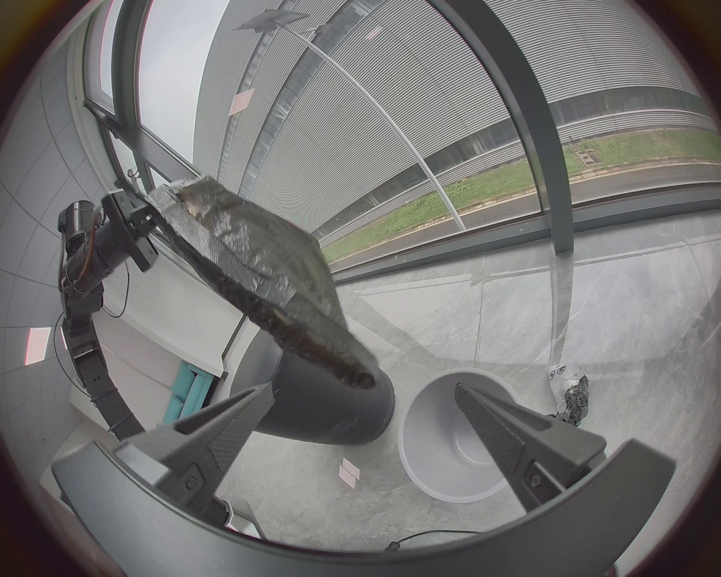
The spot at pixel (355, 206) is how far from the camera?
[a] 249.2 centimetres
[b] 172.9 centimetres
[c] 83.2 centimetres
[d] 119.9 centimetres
c
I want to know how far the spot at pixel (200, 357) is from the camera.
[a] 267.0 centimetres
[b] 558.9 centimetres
a
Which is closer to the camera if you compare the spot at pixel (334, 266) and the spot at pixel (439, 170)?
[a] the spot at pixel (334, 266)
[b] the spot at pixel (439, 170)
b
